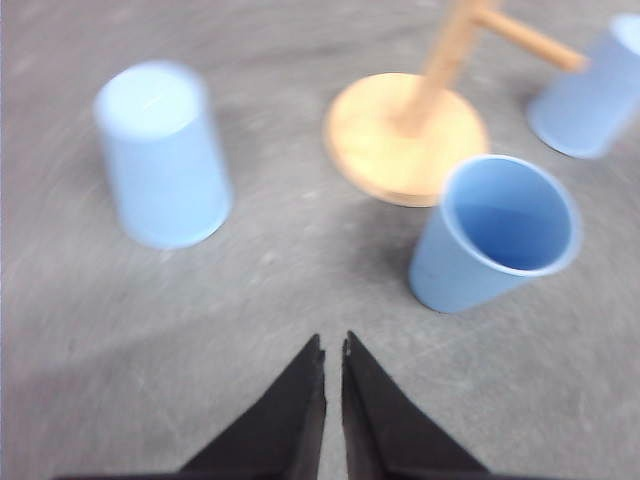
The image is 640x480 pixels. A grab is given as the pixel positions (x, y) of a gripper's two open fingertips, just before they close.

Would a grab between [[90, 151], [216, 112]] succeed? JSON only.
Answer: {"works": true}

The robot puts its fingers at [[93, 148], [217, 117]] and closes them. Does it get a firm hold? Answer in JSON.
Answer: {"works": true}

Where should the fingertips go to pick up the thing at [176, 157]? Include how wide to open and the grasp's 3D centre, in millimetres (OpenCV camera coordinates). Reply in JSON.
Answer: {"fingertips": [[90, 155], [228, 129]], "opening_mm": 86, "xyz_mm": [-111, -64, 297]}

